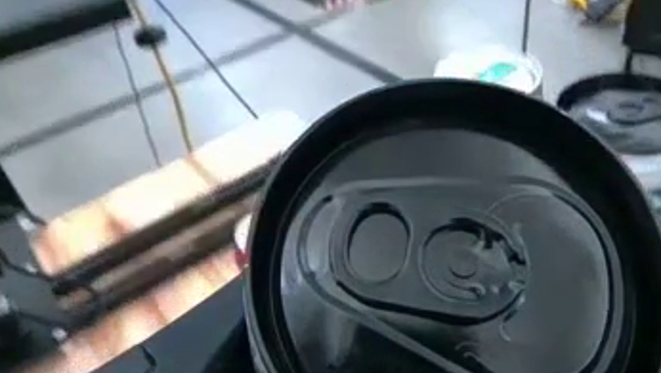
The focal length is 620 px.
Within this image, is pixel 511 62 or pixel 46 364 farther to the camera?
pixel 46 364

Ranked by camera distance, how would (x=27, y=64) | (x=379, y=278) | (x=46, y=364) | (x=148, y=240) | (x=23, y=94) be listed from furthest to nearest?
(x=27, y=64), (x=23, y=94), (x=148, y=240), (x=46, y=364), (x=379, y=278)

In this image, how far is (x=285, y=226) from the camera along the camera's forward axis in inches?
3.36

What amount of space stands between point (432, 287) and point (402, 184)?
1.5 cm

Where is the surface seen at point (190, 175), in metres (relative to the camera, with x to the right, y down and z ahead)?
(-0.165, -0.014, 0.752)

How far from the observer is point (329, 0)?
3171 millimetres

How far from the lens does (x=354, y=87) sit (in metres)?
2.473

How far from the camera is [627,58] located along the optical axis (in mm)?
2159

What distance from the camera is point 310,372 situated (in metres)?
0.080

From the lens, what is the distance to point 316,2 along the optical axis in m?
3.174

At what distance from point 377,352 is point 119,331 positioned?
21.58 inches

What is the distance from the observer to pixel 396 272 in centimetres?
8.1

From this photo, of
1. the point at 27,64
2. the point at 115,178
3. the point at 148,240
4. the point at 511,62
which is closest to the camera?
the point at 511,62

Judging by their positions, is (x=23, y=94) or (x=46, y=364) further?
(x=23, y=94)

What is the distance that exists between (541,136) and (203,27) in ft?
10.504

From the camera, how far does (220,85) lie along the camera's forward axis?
266.3cm

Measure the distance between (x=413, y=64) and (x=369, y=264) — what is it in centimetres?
256.0

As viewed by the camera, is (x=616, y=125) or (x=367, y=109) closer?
(x=367, y=109)

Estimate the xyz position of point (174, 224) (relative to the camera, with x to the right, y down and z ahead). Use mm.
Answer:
(-161, 40, 663)

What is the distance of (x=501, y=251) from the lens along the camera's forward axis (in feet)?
0.270

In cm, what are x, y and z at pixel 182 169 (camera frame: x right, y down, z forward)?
(-17.6, -2.1, 76.1)

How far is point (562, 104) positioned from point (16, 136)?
2678mm

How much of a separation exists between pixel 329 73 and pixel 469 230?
8.346ft
